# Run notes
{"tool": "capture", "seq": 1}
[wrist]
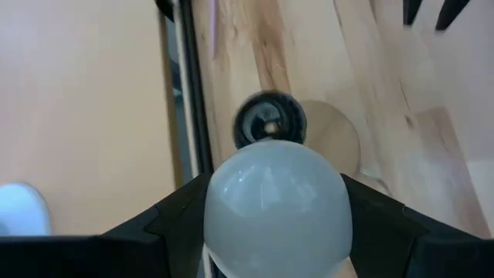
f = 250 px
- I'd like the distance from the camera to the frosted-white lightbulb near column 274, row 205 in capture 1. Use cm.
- Approximately 7.9 cm
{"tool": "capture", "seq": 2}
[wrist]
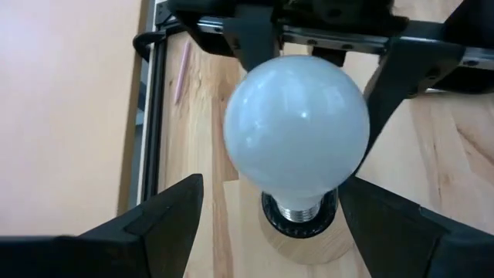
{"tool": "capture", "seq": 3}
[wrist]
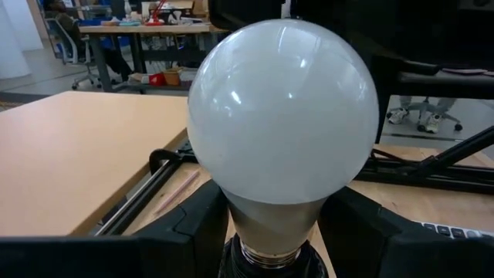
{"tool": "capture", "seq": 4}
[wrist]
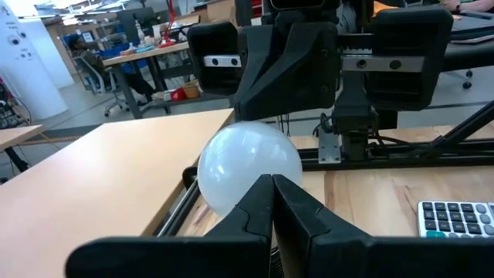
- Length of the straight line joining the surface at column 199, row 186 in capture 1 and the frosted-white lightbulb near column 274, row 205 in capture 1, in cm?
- Approximately 2.8 cm
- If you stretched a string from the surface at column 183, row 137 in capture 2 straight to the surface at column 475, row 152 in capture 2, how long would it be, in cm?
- Approximately 43.2 cm
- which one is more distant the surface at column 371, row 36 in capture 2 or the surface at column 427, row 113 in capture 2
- The surface at column 427, row 113 in capture 2
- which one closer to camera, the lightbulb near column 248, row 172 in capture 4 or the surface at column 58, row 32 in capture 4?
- The lightbulb near column 248, row 172 in capture 4
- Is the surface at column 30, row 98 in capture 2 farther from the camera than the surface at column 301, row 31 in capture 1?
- Yes
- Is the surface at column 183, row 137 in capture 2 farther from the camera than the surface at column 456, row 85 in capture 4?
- No
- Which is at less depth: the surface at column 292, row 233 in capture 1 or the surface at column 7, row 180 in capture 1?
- The surface at column 292, row 233 in capture 1
